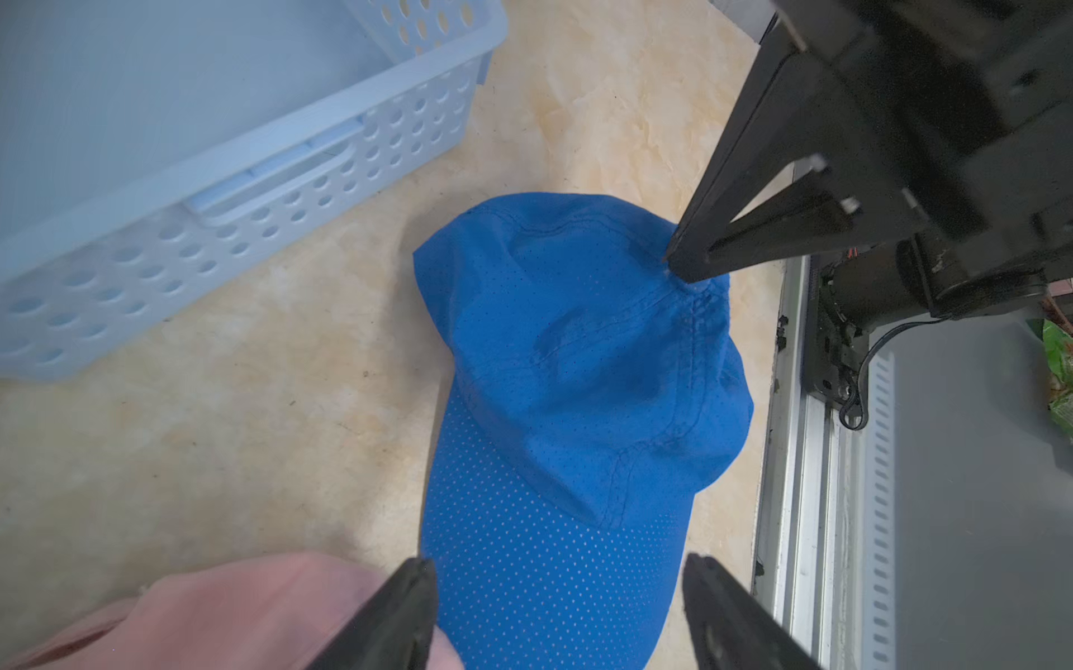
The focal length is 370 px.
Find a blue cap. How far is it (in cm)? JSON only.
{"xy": [598, 415], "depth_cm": 14.4}
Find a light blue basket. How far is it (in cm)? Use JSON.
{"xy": [203, 127], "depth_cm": 18.7}
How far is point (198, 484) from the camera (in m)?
0.160
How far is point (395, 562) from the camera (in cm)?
18.1
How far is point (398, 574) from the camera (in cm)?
8.3
